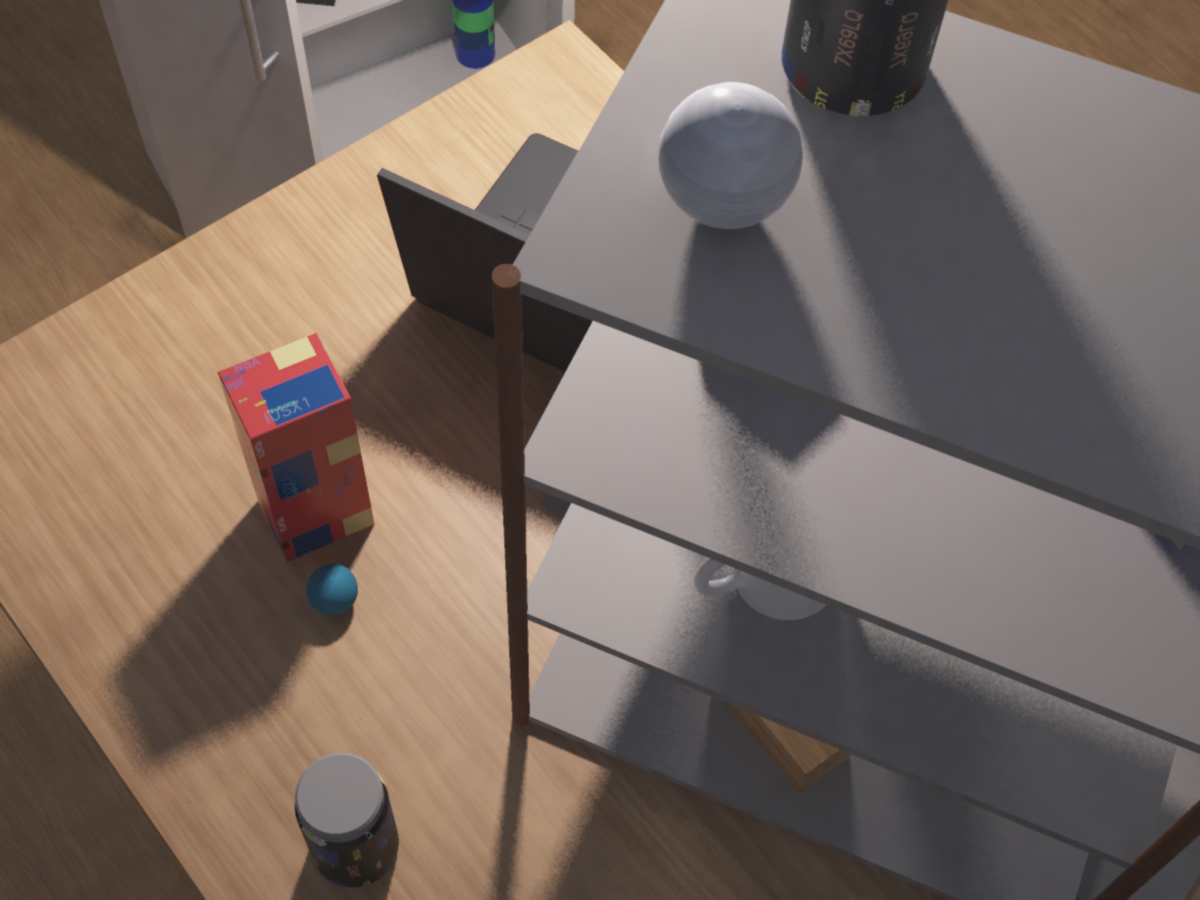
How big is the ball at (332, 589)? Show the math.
Actual size ≈ 3.9 cm
Edge pixels: (306, 589), (357, 589)
Size in the image = 357 − 306 = 51 px
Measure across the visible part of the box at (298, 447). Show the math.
Actual size ≈ 8.5 cm
Edge pixels: (246, 464), (356, 430)
Size in the image = √((356 − 246)² + (464 − 430)²) = 115 px
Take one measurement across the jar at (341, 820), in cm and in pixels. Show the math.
Actual size ≈ 6.1 cm
Edge pixels: (301, 831), (391, 809)
Size in the image = √((391 − 301)² + (831 − 809)²) = 93 px
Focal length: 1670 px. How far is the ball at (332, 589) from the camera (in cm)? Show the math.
Distance = focal length × actual size ÷ size in the image = 1670 × 3.9 ÷ 51 = 127.7 cm
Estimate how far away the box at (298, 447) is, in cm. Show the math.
Distance = focal length × actual size ÷ size in the image = 1670 × 8.5 ÷ 115 = 123.4 cm
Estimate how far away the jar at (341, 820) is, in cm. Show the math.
Distance = focal length × actual size ÷ size in the image = 1670 × 6.1 ÷ 93 = 109.5 cm
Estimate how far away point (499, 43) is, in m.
2.554
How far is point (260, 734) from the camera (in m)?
1.258
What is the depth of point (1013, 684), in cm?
108.3
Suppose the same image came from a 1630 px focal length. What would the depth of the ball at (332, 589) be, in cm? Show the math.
Distance = focal length × actual size ÷ size in the image = 1630 × 3.9 ÷ 51 = 124.6 cm
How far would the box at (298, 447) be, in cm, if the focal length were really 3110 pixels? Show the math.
Distance = focal length × actual size ÷ size in the image = 3110 × 8.5 ÷ 115 = 229.9 cm
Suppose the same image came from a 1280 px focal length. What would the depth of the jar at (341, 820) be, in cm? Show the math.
Distance = focal length × actual size ÷ size in the image = 1280 × 6.1 ÷ 93 = 84.0 cm
